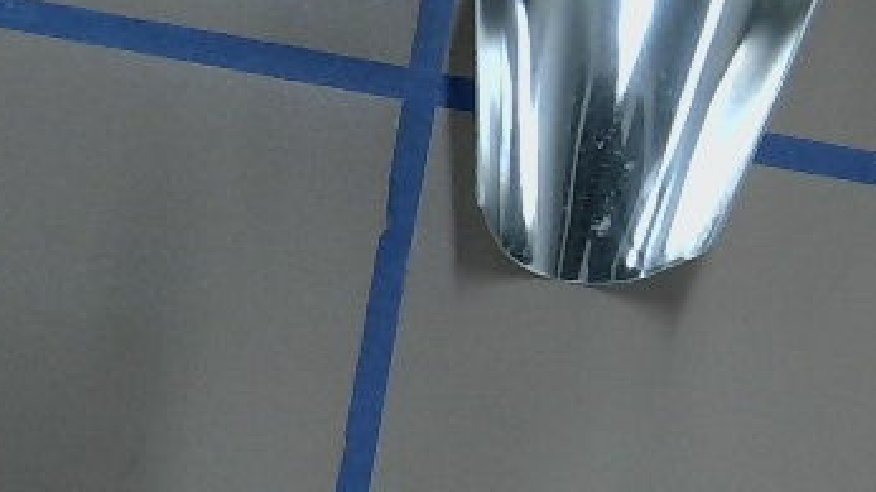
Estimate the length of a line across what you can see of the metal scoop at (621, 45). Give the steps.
Physical size ≈ 8.8 cm
Edge pixels: (475, 45), (801, 45)
Apparent size = 801 - 475 = 326 px
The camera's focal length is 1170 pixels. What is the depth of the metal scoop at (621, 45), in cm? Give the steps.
Depth = focal length · physical size / apparent size = 1170 · 8.8 / 326 = 31.6 cm
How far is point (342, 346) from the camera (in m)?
0.344
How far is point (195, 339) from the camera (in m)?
0.343
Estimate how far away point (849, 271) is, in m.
0.351
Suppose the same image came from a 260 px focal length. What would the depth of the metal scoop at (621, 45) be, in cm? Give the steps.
Depth = focal length · physical size / apparent size = 260 · 8.8 / 326 = 7.0 cm
